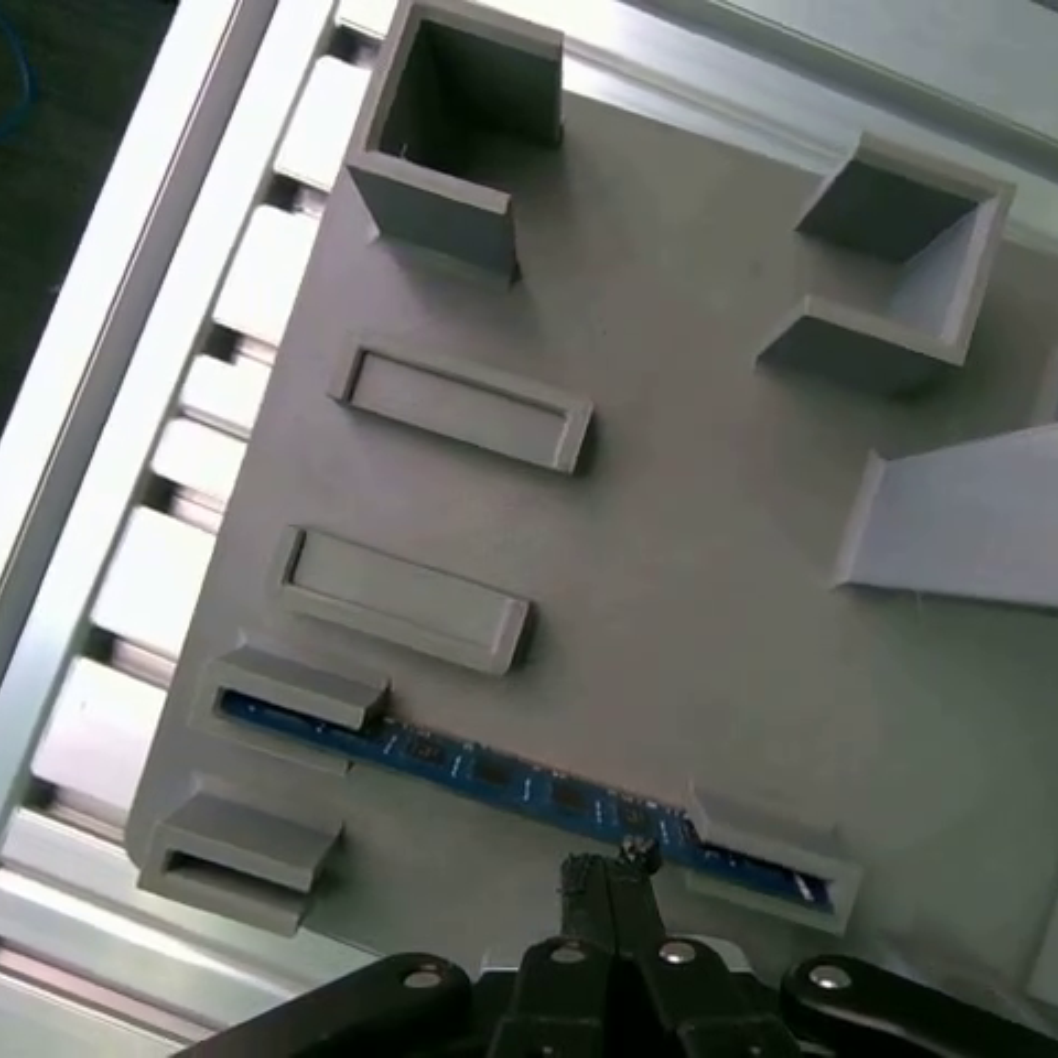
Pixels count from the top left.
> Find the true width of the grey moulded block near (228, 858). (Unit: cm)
2.5 cm.
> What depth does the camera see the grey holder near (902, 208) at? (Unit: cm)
18.1 cm.
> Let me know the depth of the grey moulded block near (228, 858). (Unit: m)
0.182 m.
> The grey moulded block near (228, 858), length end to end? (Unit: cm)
3.5 cm.
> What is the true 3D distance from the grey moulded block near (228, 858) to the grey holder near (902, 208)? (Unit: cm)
19.6 cm.
